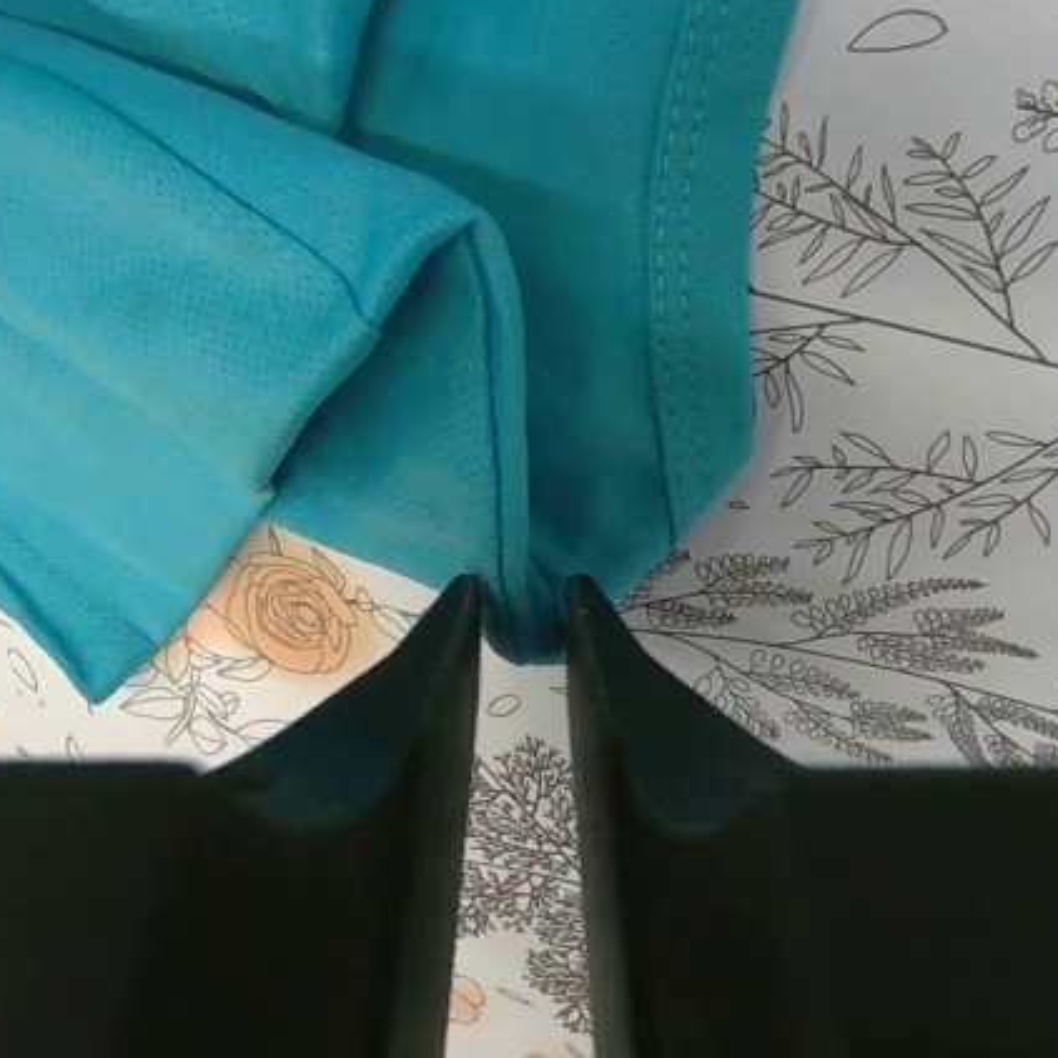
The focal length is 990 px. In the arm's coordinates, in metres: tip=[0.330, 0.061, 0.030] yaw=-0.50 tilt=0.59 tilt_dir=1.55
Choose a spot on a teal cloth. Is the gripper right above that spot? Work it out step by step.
Teal cloth: at (186, 199)
Going straight down, the gripper lands at: (534, 573)
Offset right in the picture ≈ -0.052 m
Offset up in the picture ≈ 0.057 m
Picture right, in the arm's axes = (cos(yaw), sin(yaw)) = (cos(-0.50), sin(-0.50)) = (0.878, -0.479)
Picture up, in the arm's axes = (-sin(yaw), cos(yaw)) = (0.479, 0.878)
Move = offset right × picture right + offset up × picture up = -0.052 × (0.878, -0.479) + 0.057 × (0.479, 0.878) = (-0.018, 0.075) m
Target = tip + move = (0.330, 0.061) + (-0.018, 0.075) = (0.312, 0.136) m
Length of the move = √((-0.018)² + 0.075²) = 0.077 m
Lined up (within 0.02 m)? 0.077 ≥ 0.02, so no
